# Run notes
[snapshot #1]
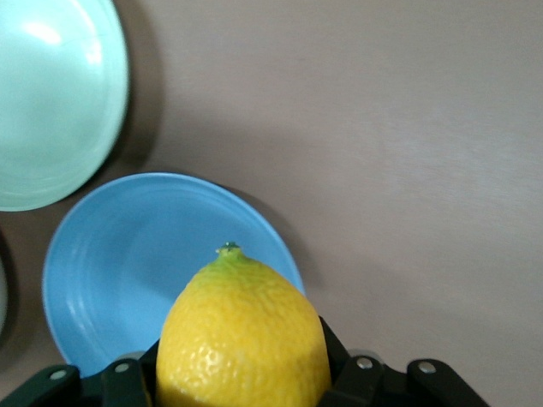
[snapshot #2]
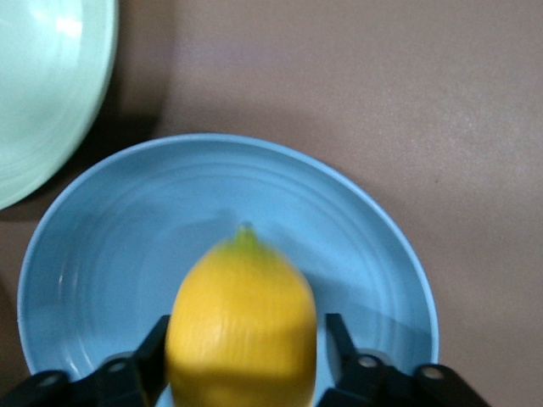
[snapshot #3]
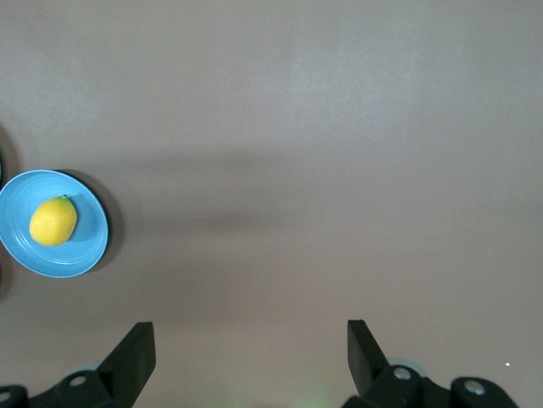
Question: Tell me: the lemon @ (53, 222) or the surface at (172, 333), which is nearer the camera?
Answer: the lemon @ (53, 222)

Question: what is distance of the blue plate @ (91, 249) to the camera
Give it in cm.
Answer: roughly 59.2 centimetres

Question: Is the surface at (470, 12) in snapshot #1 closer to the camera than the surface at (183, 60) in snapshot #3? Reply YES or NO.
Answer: YES

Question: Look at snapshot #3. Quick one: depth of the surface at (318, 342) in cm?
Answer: roughly 64.4 centimetres

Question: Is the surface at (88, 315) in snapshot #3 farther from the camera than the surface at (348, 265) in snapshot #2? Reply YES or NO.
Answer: YES

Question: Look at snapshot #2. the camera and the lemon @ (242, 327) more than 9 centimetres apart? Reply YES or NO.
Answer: YES

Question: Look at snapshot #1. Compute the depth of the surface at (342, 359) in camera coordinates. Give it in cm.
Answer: roughly 11.7 centimetres

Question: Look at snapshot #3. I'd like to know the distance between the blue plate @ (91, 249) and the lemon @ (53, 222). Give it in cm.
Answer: roughly 8.6 centimetres

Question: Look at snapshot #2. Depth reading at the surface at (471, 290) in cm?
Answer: roughly 16.3 centimetres

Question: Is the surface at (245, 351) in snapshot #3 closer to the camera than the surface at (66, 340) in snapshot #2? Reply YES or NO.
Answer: NO

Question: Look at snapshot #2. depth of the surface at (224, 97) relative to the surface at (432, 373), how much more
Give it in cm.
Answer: roughly 5.2 centimetres

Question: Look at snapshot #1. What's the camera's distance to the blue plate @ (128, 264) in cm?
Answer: roughly 25.4 centimetres

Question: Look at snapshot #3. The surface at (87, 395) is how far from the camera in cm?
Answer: roughly 9.6 centimetres

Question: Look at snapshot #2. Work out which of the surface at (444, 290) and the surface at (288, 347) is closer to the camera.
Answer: the surface at (288, 347)

